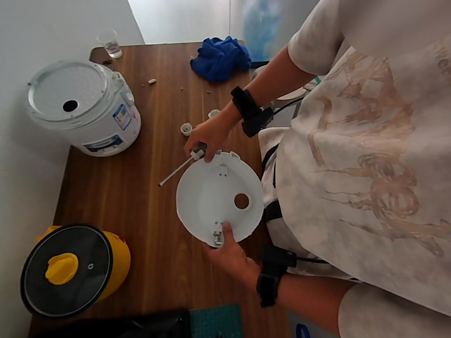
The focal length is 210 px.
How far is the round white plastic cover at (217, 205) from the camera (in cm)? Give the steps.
Opposite edges: (220, 152), (220, 246)
True size ~ 22.9 cm
Size in the image = 246 - 152 = 94 px
Distance = focal length * true size / size in the image = 210 * 22.9 / 94 = 51.2 cm
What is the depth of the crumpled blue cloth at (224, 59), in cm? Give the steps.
Opposite edges: (190, 60), (251, 60)
True size ~ 22.3 cm
Size in the image = 251 - 190 = 61 px
Distance = focal length * true size / size in the image = 210 * 22.3 / 61 = 76.8 cm
